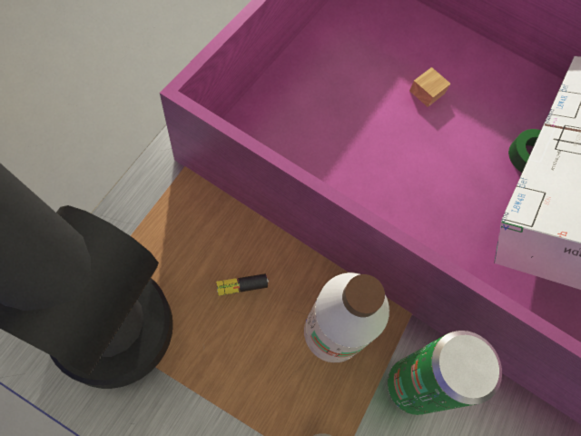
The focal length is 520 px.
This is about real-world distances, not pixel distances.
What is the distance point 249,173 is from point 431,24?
1.224 feet

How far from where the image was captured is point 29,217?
291mm

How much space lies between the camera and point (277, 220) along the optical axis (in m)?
0.541

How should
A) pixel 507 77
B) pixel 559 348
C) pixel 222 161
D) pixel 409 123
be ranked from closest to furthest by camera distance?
pixel 559 348
pixel 222 161
pixel 409 123
pixel 507 77

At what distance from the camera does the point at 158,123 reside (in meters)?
1.691

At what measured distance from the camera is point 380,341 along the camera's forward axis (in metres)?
0.514

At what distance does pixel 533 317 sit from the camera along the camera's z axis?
41.4 cm

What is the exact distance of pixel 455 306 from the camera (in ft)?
1.510

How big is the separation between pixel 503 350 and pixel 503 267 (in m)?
0.114

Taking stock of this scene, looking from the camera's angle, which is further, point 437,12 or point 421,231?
point 437,12

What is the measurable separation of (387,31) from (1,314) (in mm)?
561

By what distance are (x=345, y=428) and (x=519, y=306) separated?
19.2 cm

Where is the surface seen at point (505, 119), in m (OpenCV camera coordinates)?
(0.265, -0.121, 0.639)

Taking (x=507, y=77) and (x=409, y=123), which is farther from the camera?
(x=507, y=77)

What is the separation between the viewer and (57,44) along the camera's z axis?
178.0cm

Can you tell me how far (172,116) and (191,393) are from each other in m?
0.260

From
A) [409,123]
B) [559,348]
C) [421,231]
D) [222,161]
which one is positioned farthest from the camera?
[409,123]

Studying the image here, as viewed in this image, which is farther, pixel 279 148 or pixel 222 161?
pixel 279 148

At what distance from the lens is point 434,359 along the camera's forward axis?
0.382 metres

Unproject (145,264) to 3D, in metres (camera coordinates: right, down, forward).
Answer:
(-0.103, 0.033, 0.370)

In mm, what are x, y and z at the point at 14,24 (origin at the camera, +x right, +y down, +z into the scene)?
(-956, -673, 1800)

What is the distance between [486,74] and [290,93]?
0.256 metres

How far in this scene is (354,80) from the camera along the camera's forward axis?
64.2cm
